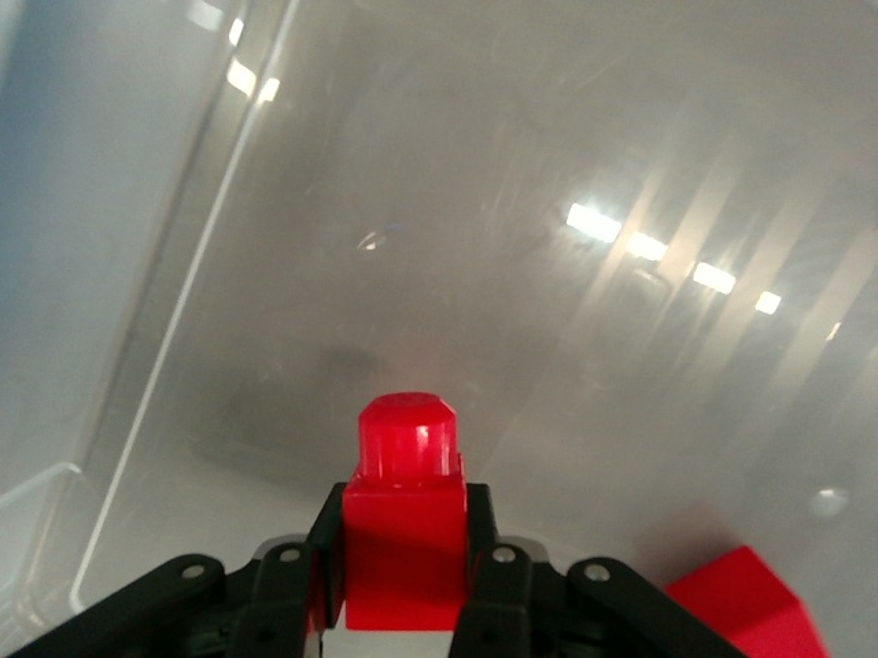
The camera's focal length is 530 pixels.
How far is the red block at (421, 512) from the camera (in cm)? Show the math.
Real size: about 3.1 cm
Edge pixels: (342, 512), (467, 512)
Size in the image = 467 - 342 = 125 px
Depth = focal length * real size / size in the image = 530 * 3.1 / 125 = 13.1 cm
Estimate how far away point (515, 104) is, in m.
0.165
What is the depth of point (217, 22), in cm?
15.5
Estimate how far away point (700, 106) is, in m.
0.169
